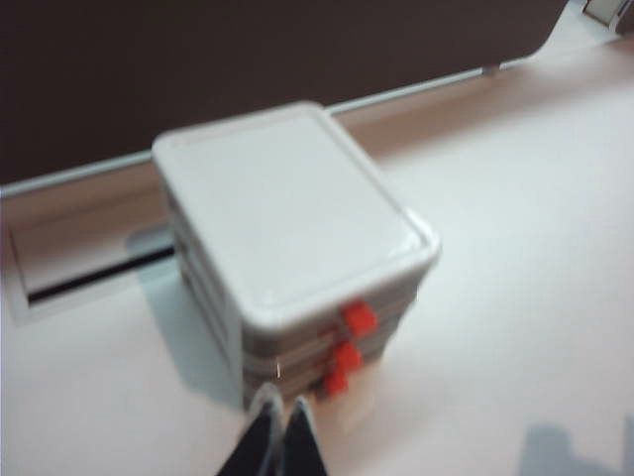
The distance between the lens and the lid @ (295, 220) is twenty-seven centimetres.
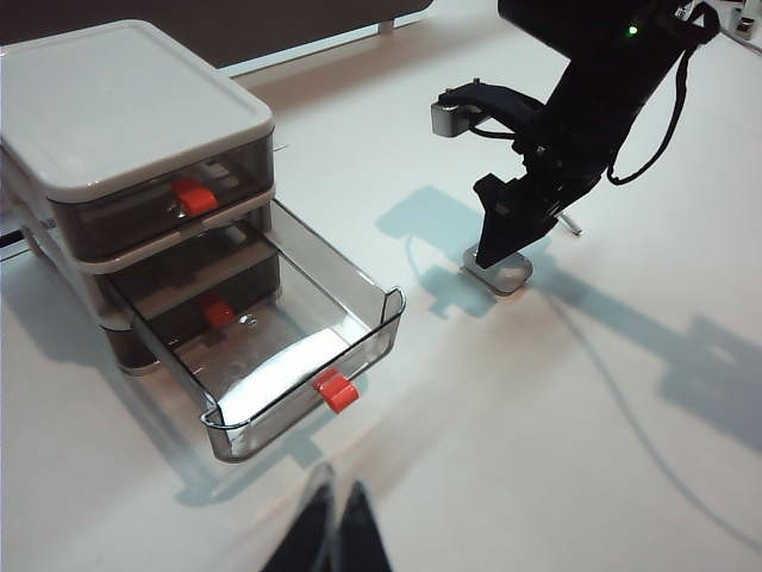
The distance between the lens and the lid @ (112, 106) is thirty-one centimetres.
